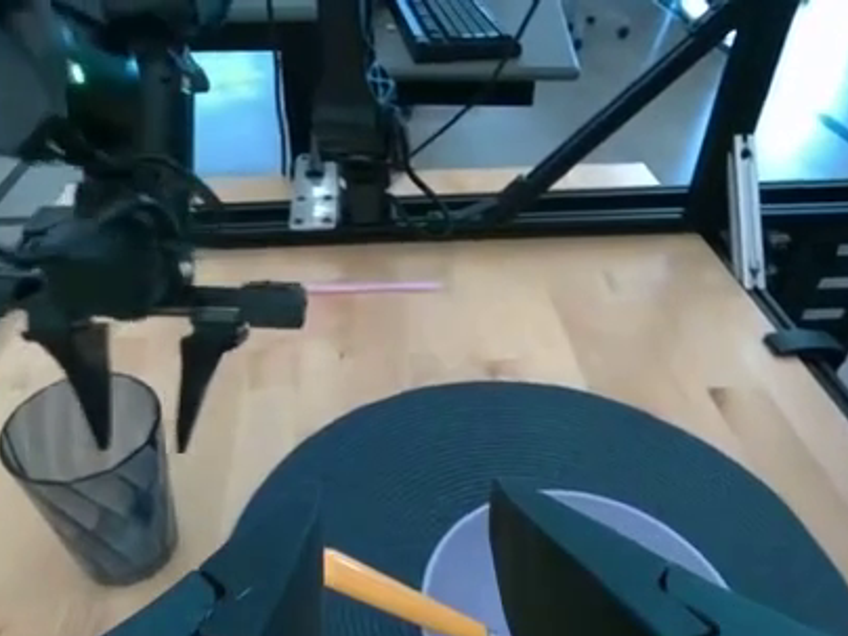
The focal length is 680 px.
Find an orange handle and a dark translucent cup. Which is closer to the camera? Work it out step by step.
Orange handle: at (372, 588), depth: about 27.9 cm
Dark translucent cup: at (97, 490), depth: about 36.2 cm
Comparison: 27.9 < 36.2
Closer: orange handle
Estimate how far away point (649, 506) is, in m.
0.450
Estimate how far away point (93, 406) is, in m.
0.379
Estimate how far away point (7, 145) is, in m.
0.276
